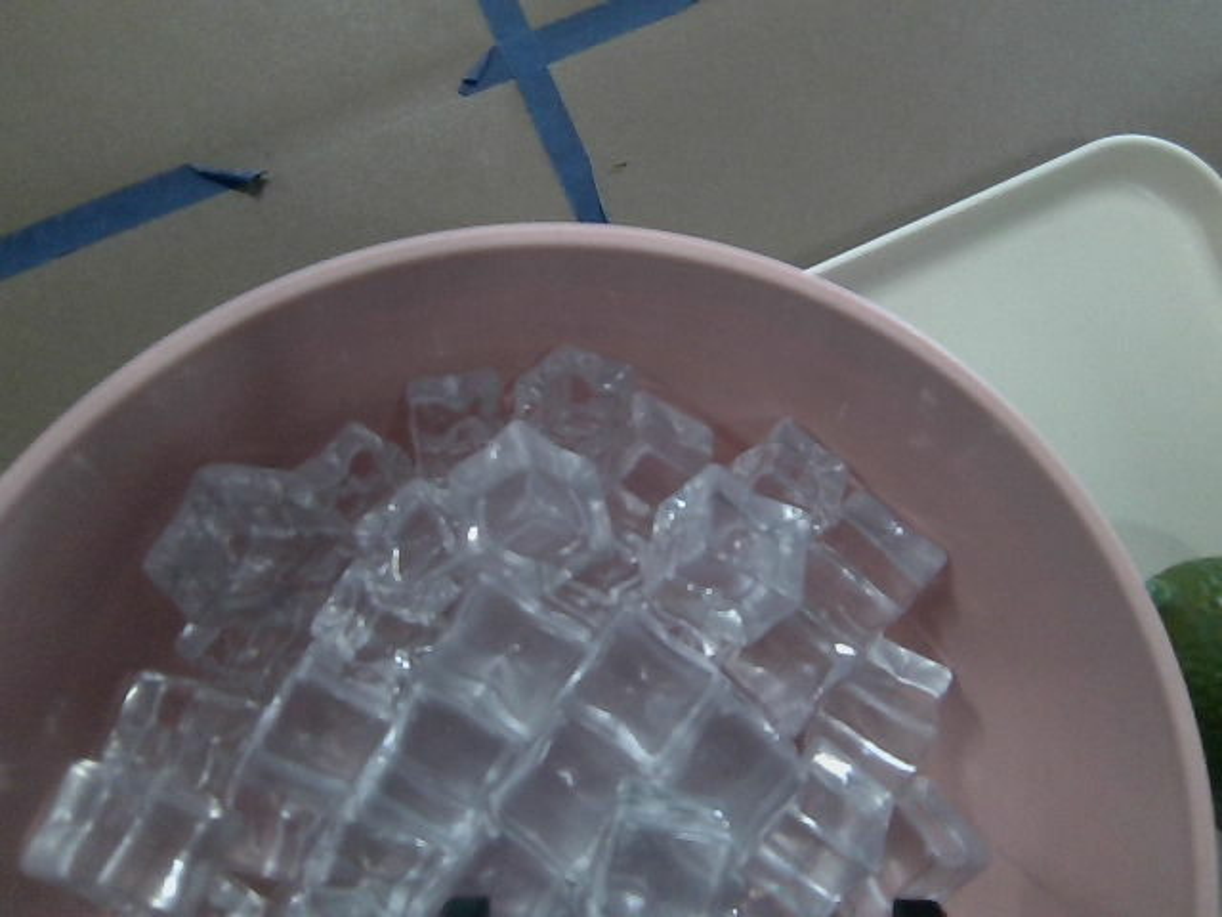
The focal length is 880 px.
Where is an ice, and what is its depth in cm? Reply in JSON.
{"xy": [455, 415], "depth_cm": 17.2}
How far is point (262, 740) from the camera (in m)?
0.159
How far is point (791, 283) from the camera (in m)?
0.134
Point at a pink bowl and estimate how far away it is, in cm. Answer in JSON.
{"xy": [1072, 746], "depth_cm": 16.2}
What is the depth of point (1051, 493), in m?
0.141
